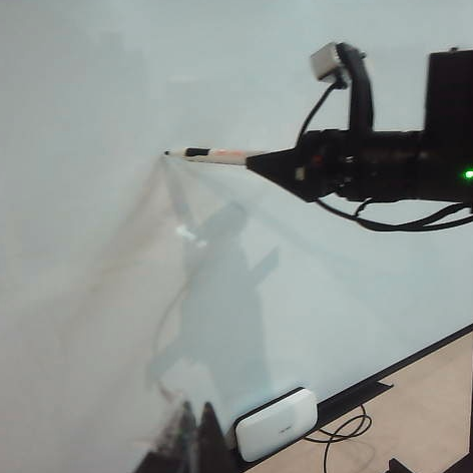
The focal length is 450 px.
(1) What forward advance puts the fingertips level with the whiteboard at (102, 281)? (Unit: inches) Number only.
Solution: 13.6
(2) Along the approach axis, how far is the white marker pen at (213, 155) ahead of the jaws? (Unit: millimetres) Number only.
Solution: 378
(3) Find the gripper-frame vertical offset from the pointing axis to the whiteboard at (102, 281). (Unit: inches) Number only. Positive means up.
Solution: -8.1
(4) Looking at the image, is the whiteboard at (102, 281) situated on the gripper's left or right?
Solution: left
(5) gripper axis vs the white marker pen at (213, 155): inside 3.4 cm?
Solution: No.
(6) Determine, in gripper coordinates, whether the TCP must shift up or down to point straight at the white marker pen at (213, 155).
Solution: down
